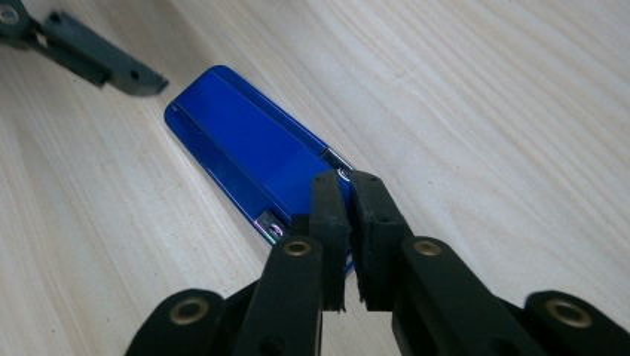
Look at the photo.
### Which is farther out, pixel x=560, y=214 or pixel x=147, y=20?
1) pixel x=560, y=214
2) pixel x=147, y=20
2)

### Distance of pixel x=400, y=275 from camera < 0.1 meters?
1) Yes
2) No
1)

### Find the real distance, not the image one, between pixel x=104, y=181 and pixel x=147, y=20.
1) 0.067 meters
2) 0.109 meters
2)

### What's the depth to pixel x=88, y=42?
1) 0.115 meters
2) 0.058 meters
1)

